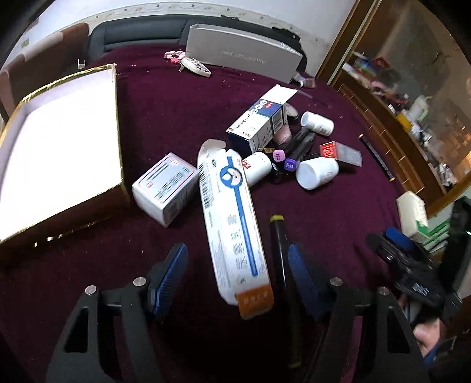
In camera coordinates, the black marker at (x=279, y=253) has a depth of 15.6 centimeters.
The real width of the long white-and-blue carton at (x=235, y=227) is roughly 4.1 centimeters.
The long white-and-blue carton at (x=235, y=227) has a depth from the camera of 13.6 centimeters.
